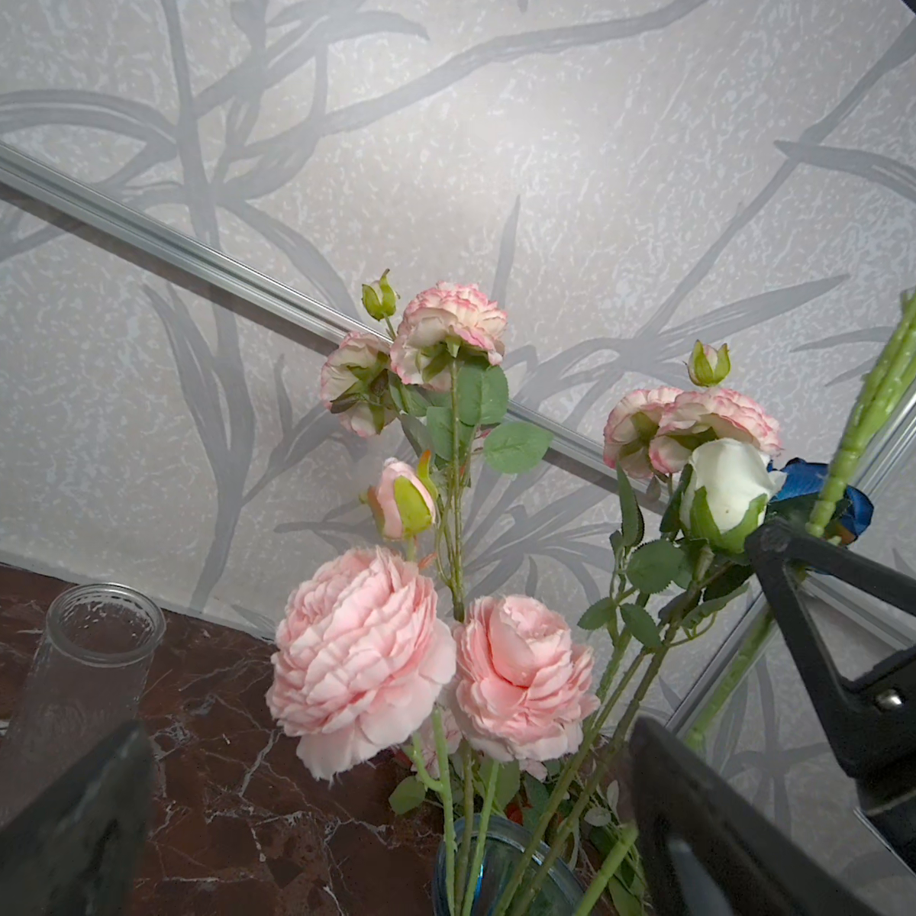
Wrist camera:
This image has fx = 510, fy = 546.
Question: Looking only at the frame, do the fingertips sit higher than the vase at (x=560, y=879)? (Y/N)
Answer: Y

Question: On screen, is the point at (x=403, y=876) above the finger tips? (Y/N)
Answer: N

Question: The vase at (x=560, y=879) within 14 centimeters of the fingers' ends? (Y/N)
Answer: N

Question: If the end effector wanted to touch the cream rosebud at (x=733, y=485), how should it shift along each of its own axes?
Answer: 19.4 centimeters right, 5.2 centimeters down, 18.2 centimeters forward

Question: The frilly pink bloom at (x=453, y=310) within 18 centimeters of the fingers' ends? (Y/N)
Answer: N

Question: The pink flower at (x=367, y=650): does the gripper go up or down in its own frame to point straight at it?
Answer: down

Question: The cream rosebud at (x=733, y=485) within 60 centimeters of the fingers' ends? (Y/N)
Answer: Y

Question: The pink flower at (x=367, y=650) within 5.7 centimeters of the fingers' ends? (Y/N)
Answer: N

